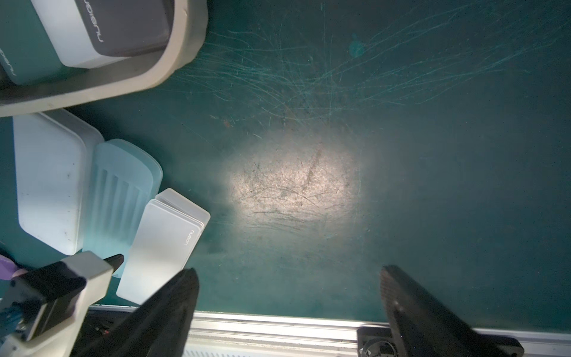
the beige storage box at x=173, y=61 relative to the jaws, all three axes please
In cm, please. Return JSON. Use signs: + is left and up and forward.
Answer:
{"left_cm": 7.8, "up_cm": 9.0, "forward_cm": 9.2}
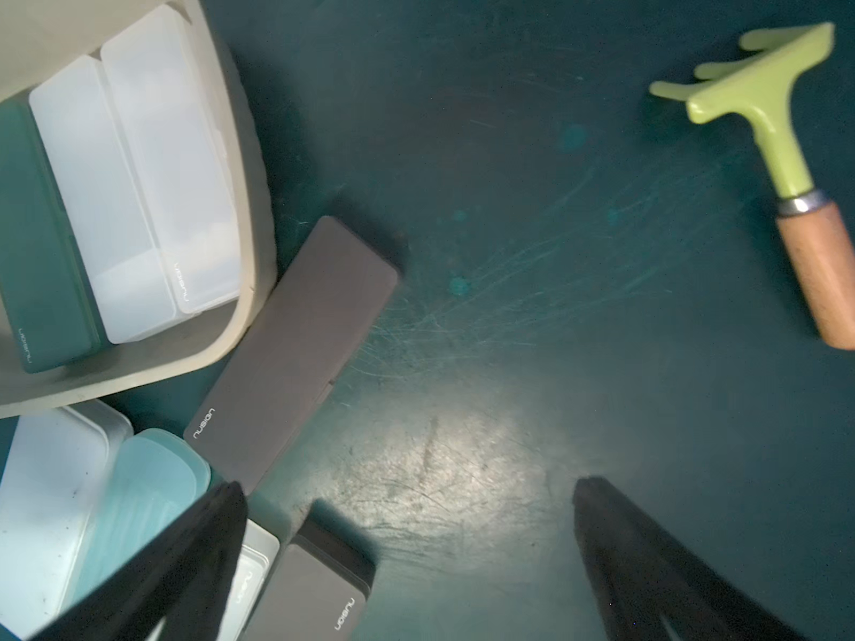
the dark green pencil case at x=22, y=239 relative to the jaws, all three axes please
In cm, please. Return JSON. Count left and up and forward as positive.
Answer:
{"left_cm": 30.1, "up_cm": 0.7, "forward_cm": 21.0}
